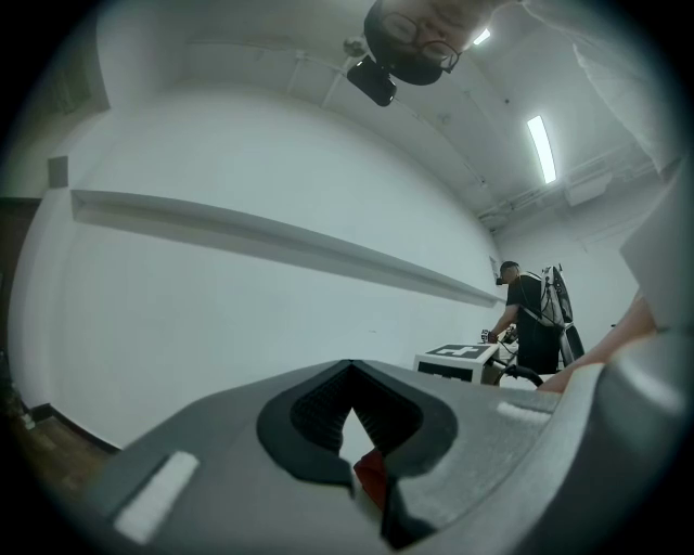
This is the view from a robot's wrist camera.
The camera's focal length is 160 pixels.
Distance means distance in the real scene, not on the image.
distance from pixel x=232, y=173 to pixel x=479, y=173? 291.8 cm
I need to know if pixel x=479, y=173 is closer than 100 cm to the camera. no
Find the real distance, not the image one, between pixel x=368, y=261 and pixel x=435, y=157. 190.6 cm
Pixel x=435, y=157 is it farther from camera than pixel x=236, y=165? yes
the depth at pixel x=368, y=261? 107.8 cm
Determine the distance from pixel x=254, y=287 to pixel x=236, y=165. 66.1 cm
